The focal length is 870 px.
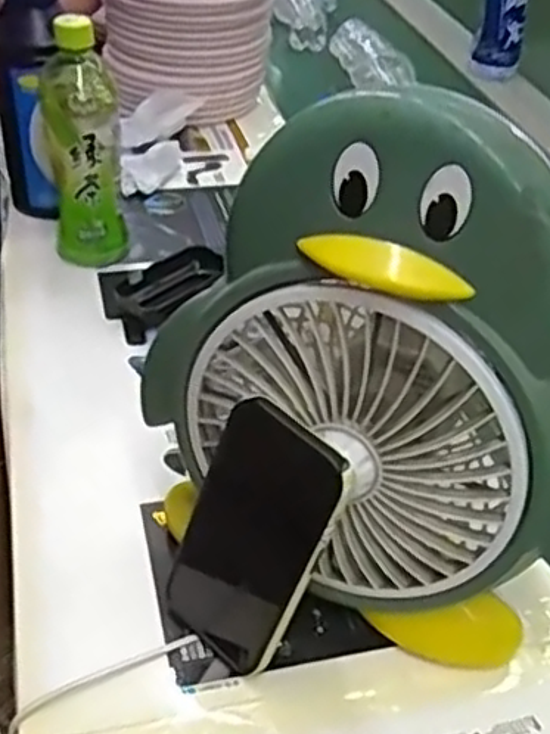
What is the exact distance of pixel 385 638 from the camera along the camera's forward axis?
19.80 inches

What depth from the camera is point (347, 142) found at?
0.387 meters

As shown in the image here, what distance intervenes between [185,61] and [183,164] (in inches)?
6.94

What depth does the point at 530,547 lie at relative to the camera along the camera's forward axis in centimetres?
43.5

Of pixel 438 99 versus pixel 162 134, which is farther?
pixel 162 134

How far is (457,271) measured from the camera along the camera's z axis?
38.7 centimetres

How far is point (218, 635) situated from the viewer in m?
0.516

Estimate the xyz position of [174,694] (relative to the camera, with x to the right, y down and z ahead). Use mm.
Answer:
(-55, 181, 467)

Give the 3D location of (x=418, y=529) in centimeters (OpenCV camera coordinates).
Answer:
(7.4, 8.5, 44.5)

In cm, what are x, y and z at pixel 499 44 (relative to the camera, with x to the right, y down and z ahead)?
(30.9, -44.2, 122.4)

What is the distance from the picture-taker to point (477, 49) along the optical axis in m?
1.252

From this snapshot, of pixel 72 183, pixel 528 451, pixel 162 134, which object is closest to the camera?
pixel 528 451

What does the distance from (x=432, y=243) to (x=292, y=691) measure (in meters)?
0.257

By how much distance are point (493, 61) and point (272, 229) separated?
0.947m

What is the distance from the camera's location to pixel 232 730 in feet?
1.494

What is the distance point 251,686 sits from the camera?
1.551 feet

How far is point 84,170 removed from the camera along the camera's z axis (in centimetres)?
74.8

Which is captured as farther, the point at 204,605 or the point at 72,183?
the point at 72,183

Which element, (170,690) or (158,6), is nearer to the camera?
(170,690)

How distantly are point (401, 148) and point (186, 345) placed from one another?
0.164m

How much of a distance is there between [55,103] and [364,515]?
0.460 meters

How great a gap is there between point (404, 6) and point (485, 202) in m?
1.394

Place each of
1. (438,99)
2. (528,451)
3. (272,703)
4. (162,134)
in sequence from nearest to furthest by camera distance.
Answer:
(438,99) → (528,451) → (272,703) → (162,134)
